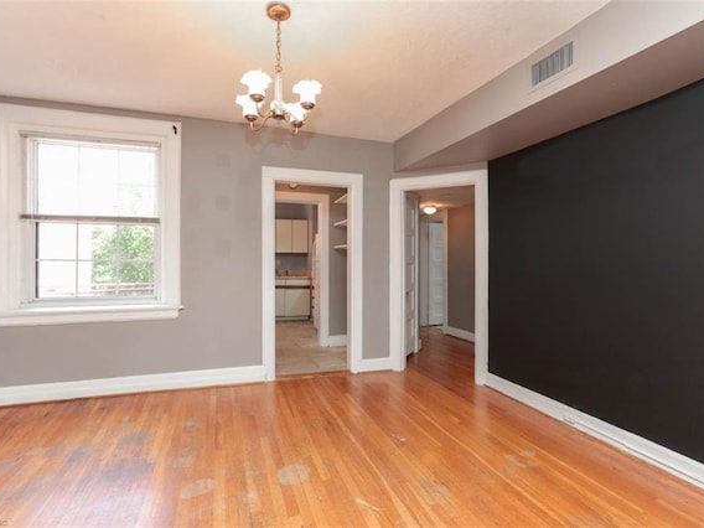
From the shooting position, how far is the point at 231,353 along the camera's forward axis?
3.71 m

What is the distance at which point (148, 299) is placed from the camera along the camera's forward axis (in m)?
3.59

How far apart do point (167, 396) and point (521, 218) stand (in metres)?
3.58

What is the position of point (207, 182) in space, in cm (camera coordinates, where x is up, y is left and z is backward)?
(79, 139, -362)

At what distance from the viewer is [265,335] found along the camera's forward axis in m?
3.81

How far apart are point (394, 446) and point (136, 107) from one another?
3.52 m

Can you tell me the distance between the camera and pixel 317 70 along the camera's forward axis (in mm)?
2622

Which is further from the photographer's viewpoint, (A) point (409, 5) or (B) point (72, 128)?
(B) point (72, 128)

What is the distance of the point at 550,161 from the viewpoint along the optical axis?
2.99 metres

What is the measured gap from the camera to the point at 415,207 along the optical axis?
4816 mm

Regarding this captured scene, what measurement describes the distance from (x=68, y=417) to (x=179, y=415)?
2.73ft

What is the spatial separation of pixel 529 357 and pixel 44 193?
4489mm

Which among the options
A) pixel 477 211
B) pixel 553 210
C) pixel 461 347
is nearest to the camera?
pixel 553 210

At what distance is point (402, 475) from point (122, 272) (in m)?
3.03

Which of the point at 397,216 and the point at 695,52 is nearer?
the point at 695,52

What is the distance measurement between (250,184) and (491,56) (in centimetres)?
242

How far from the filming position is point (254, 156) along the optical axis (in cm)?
376

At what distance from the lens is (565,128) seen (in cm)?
273

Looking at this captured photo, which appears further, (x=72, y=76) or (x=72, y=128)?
(x=72, y=128)

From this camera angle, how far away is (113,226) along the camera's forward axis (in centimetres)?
346

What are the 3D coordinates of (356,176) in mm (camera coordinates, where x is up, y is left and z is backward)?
(970, -54, -4105)

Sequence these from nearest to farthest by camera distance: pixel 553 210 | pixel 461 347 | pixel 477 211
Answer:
pixel 553 210, pixel 477 211, pixel 461 347

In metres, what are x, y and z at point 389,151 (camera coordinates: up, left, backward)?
(1.28, -0.44, -4.22)
